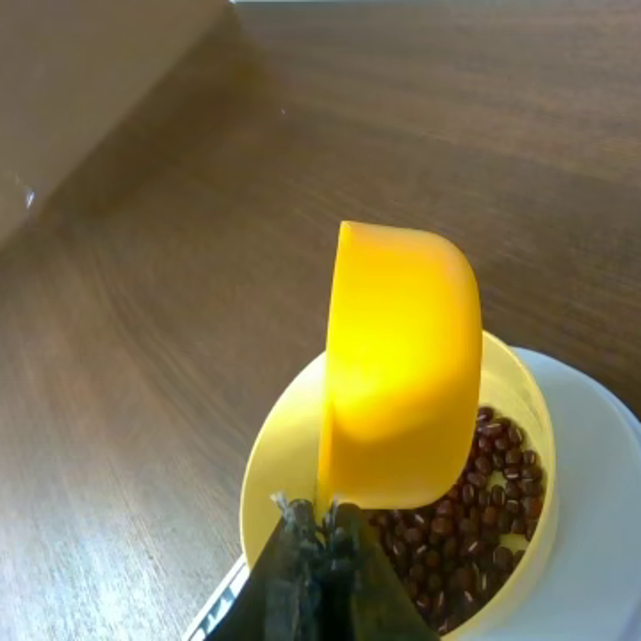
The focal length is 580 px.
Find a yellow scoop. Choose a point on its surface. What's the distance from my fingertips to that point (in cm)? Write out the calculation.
Where the fingertips would meet: pixel (330, 531), depth ≈ 9.5 cm
Yellow scoop: pixel (405, 328), depth ≈ 10.8 cm
Forward = object depth − fingertip depth = 10.8 − 9.5 = 1.3 cm
Right of the fingertips ≈ 1.4 cm
Down from the fingertips ≈ -3.3 cm
Total distance = √(forward² + right² + down²) = √(1.3² + 1.4² + (-3.3)²) = 3.8 cm
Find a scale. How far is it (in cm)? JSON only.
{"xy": [604, 597], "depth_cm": 18.4}
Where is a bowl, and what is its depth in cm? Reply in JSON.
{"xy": [283, 454], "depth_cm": 24.0}
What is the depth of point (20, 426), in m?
0.519
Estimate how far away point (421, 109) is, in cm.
45.7
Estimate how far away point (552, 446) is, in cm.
16.9
